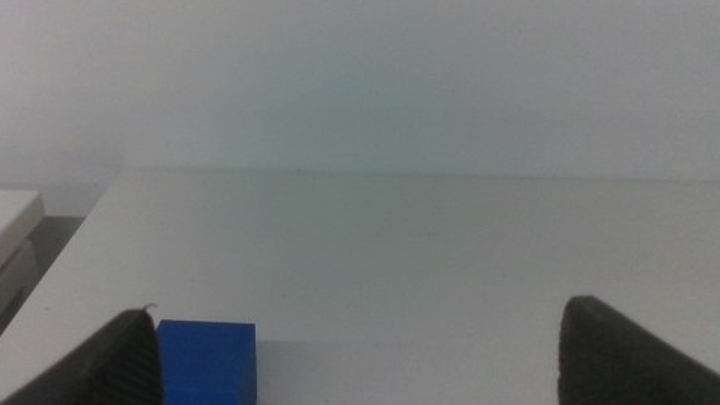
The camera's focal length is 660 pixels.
From the fingertips, how far forward (along the gripper axis) is the blue cube at (208, 379)? No need to be exact.

approximately 6 inches

What would it take, sideways and vertically, for the arm to point at the blue cube at (208, 379)? No need to be exact.

3 inches to the left and 5 inches down

